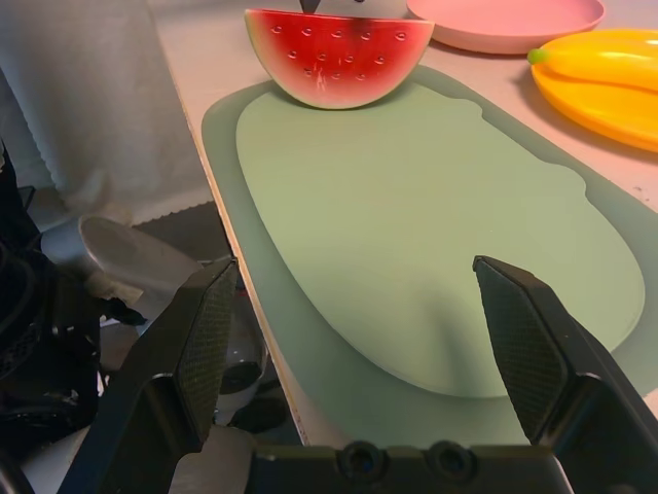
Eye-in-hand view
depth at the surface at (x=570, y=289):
21.0 centimetres
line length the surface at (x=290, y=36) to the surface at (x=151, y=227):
84.9 centimetres
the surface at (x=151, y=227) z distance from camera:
103.5 centimetres
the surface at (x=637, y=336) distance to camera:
19.0 centimetres
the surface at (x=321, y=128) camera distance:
31.4 centimetres
